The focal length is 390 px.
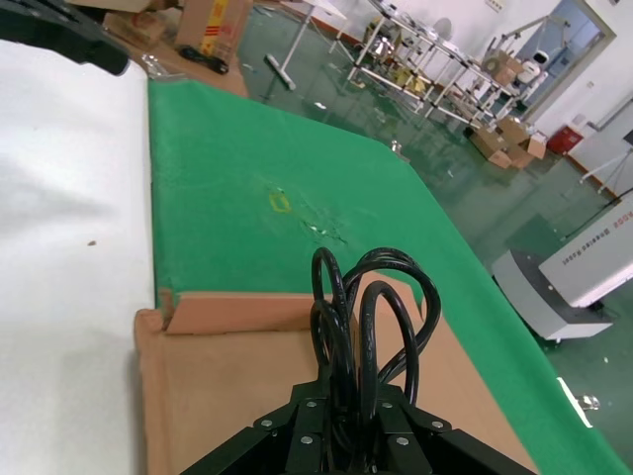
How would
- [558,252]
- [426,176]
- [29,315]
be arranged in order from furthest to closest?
[426,176] > [558,252] > [29,315]

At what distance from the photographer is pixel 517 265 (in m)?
2.100

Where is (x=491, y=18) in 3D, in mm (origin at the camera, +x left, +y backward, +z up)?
(-2098, -4665, 2696)

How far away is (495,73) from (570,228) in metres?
1.866

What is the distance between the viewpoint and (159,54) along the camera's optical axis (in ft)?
4.628

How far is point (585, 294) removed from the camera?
2.021 metres

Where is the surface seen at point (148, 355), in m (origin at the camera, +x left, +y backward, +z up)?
(0.128, -0.290, -0.087)

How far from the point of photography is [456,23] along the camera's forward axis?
4629mm

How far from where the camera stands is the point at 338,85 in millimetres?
3841

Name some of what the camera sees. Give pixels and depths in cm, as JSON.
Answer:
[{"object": "box floor", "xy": [223, 381], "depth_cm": 33.4}]

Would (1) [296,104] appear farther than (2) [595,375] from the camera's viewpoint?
Yes

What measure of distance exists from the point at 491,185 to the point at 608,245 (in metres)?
2.064

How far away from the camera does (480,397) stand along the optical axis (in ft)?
1.579

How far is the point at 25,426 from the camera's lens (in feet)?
0.838

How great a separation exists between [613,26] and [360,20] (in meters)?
3.350

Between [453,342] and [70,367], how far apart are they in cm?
44.9

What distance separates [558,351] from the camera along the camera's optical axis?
2263mm

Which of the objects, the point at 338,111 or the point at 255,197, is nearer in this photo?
the point at 255,197
